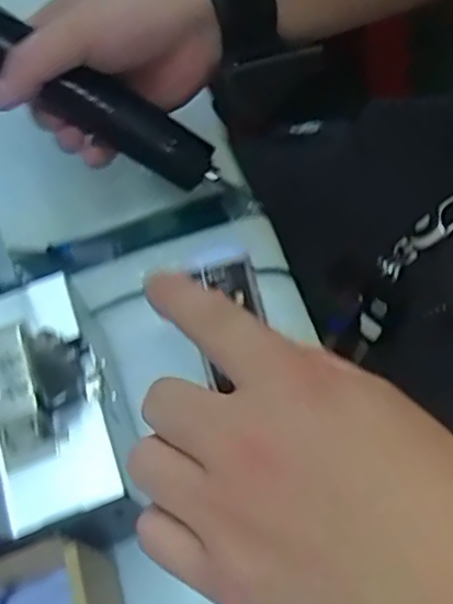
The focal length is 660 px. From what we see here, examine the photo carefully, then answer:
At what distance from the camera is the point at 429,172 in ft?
2.005

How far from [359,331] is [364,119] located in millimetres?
197

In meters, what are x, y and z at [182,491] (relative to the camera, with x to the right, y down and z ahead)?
(-0.014, 0.062, 0.213)

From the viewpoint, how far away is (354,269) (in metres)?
0.638

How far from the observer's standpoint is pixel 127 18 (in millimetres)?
375

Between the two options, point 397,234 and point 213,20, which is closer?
point 213,20

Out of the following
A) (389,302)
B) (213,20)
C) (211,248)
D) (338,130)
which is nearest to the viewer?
(213,20)

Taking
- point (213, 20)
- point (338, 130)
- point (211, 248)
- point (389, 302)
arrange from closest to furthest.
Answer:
point (213, 20) < point (211, 248) < point (389, 302) < point (338, 130)

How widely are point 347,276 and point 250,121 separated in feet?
0.587

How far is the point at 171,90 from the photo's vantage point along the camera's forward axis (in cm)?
41.2

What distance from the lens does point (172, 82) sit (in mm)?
407

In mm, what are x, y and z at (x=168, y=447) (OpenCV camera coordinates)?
(-20, 49, 222)

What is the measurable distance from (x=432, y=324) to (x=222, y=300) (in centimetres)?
25.0

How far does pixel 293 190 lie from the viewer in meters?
0.603

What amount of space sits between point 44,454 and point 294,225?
379 millimetres

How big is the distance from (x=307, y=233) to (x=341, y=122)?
103mm

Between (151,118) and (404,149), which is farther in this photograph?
(404,149)

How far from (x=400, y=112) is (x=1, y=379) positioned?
438 mm

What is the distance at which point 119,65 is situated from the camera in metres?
0.385

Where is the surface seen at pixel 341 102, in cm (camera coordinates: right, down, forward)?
(9.8, -16.9, 57.1)

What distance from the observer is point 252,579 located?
20.1cm

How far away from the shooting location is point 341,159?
0.599 m
